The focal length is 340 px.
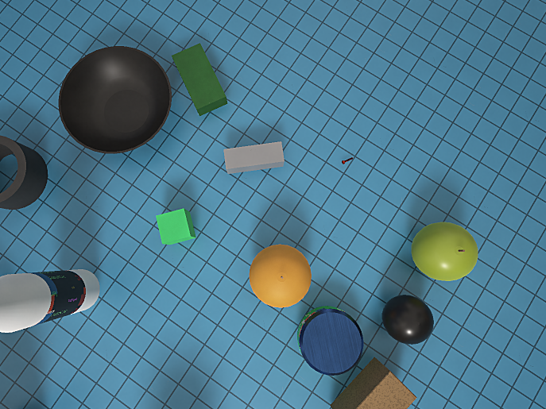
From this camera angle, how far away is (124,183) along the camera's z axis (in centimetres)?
50.1

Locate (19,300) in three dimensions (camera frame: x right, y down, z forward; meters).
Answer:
(-0.253, 0.096, 0.322)

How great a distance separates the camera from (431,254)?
1.441 ft

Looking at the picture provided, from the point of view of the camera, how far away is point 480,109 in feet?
1.769

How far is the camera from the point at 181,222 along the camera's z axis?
17.93 inches

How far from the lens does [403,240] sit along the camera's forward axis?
1.652ft

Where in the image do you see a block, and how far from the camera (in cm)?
(253, 157), 48.5 cm

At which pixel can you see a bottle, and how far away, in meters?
[19,301], 0.322 meters

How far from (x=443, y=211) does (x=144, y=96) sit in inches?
19.17

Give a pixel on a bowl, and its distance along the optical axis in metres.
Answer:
[114, 99], 0.516 metres

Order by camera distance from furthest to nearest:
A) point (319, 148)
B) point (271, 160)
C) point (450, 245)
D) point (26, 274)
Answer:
point (319, 148)
point (271, 160)
point (450, 245)
point (26, 274)

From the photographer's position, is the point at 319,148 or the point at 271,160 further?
the point at 319,148

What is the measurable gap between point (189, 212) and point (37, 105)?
298 mm

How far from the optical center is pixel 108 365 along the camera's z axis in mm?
460

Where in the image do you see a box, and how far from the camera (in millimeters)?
[371,404], 411 millimeters

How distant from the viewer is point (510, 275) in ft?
1.646

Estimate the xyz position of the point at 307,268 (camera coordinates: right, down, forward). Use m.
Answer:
(0.044, 0.083, 0.434)

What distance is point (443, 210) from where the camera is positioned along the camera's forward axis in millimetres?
513

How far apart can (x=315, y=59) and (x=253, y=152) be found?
18.9cm

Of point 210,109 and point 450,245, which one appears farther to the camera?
point 210,109

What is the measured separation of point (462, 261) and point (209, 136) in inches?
15.19
